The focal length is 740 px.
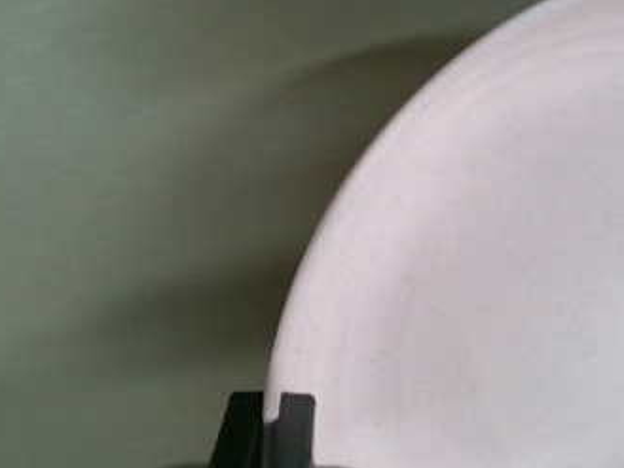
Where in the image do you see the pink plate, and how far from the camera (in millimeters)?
(613, 294), 183 millimeters

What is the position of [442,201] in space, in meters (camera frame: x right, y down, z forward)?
(0.029, -0.007, 0.165)

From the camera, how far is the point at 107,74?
0.643 feet

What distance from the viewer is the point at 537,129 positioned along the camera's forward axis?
163mm

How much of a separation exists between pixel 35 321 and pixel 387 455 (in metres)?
0.106

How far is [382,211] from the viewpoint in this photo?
0.529 ft

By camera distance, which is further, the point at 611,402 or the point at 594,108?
the point at 611,402

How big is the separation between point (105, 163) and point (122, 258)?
0.027 metres

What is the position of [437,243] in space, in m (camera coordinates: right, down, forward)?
(0.029, 0.002, 0.169)

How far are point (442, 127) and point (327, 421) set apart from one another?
7.1 centimetres

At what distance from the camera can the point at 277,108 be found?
204mm

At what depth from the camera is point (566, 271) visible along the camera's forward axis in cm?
17.9

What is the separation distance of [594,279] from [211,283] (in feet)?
0.342

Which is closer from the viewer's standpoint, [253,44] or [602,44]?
[602,44]

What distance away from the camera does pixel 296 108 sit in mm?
205

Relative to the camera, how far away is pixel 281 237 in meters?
0.214

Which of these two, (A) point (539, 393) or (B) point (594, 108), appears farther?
(A) point (539, 393)

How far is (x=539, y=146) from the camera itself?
16.5 cm
